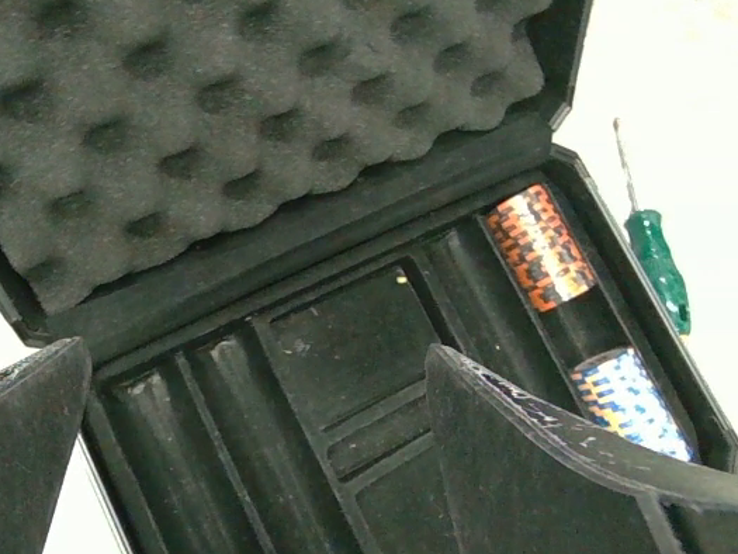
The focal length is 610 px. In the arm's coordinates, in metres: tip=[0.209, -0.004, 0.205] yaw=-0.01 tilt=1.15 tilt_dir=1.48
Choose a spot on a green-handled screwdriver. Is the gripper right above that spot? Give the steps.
Green-handled screwdriver: at (647, 239)
Spot straight below the gripper: (202, 401)
Offset right in the image ≈ 0.284 m
Offset up in the image ≈ 0.111 m
Image right, in the arm's axes = (cos(yaw), sin(yaw)) = (cos(-0.01), sin(-0.01)) = (1.000, -0.010)
Image up, in the arm's axes = (-sin(yaw), cos(yaw)) = (0.010, 1.000)
Move = offset right · image right + offset up · image up = 0.284 · (1.000, -0.010) + 0.111 · (0.010, 1.000) = (0.285, 0.108) m
Target = tip + move = (0.209, -0.004) + (0.285, 0.108) = (0.494, 0.104) m
Length of the move = √(0.285² + 0.108²) = 0.305 m
Lined up (within 0.02 m)? 0.305 ≥ 0.02, so no
